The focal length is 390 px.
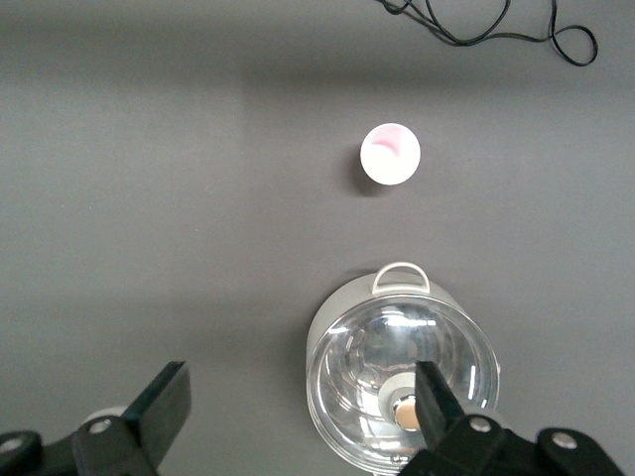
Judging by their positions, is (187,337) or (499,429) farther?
(187,337)

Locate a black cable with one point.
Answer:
(479,39)

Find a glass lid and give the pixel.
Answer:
(402,382)

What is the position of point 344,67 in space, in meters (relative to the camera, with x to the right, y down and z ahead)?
(0.036, -0.249, 0.554)

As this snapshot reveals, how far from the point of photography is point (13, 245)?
0.58m

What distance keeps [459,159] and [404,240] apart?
146mm

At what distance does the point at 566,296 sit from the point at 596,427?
233mm

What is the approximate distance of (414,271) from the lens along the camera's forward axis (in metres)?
0.59

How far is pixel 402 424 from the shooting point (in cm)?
40.6

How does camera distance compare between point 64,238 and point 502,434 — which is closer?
point 502,434

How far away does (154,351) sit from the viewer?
0.60 m

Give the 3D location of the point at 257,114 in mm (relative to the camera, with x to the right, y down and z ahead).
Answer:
(-92, -183, 561)

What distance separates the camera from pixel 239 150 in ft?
1.86

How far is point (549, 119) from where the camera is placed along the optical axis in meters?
0.56

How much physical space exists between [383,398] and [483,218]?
1.023 feet

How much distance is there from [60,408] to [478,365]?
2.111 feet

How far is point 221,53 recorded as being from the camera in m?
0.55

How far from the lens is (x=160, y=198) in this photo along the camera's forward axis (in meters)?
0.57
